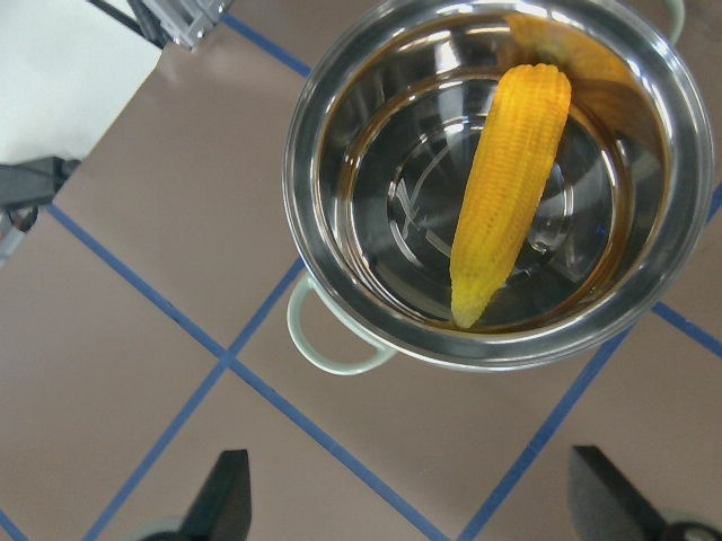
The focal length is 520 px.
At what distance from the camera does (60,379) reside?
0.474 meters

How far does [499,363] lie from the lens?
27.9cm

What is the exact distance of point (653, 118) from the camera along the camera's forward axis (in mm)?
294

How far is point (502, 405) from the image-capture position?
399 mm

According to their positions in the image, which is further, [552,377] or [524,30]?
[552,377]

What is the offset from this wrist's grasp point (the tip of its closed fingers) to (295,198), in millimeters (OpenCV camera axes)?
(-55, -101, 156)

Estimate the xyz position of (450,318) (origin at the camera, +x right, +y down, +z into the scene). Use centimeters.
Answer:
(5.9, 3.4, 36.5)

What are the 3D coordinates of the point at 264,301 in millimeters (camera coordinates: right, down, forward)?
(-87, 27, 448)

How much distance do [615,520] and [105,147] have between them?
0.521 m

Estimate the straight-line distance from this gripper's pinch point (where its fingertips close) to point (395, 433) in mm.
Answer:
261

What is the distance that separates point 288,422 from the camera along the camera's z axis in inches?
16.88

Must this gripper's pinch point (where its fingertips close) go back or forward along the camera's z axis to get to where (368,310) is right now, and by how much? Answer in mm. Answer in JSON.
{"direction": "forward", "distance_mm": 137}

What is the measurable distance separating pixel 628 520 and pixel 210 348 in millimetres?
390

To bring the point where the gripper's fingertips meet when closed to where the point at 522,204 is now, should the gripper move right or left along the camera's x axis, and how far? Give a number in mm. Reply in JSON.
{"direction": "right", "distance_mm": 90}

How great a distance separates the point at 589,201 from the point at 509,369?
155 mm

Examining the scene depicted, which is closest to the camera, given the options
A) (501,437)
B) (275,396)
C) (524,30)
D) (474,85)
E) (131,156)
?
(524,30)

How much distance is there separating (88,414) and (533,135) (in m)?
0.434

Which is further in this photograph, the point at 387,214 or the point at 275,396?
the point at 275,396

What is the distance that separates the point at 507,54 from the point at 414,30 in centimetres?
6.5

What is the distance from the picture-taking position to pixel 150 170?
0.487 meters

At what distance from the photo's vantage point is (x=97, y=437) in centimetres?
45.9

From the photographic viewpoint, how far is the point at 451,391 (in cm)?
40.8

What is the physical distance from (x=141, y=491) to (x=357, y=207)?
30.5 cm

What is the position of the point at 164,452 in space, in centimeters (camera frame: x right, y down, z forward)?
(-17.2, 15.6, 44.5)

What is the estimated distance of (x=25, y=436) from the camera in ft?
1.552

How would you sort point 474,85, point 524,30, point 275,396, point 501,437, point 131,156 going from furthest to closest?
point 131,156
point 275,396
point 501,437
point 474,85
point 524,30
